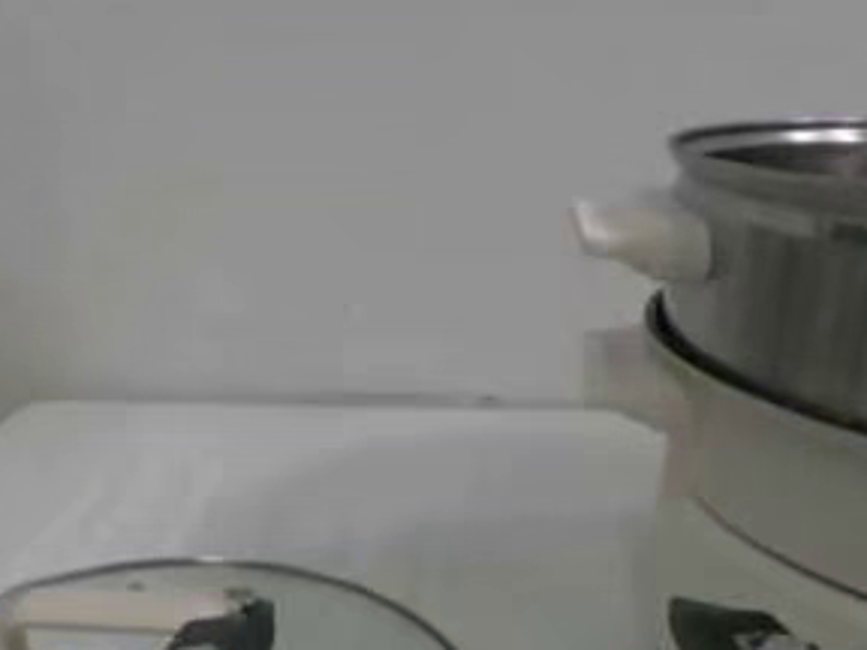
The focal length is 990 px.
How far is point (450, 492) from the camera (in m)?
0.593
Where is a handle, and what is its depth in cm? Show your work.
Location: (639, 233)
Endpoints: (579, 236), (708, 236)
Size in pixels = 708 - 579 = 129 px
Actual size ~ 4.6 cm
Depth = focal length * actual size / size in pixels = 990 * 4.6 / 129 = 35.3 cm
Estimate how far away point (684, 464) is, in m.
0.383
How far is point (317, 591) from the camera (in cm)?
48.1
